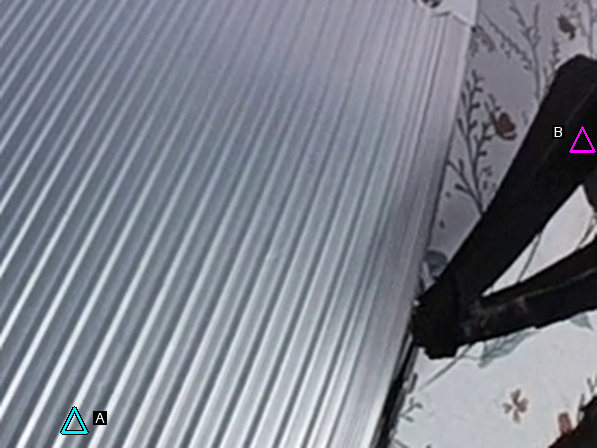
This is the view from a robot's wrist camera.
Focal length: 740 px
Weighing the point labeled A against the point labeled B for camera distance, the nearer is the point labeled A.
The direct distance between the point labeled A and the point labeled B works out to 0.130 m.
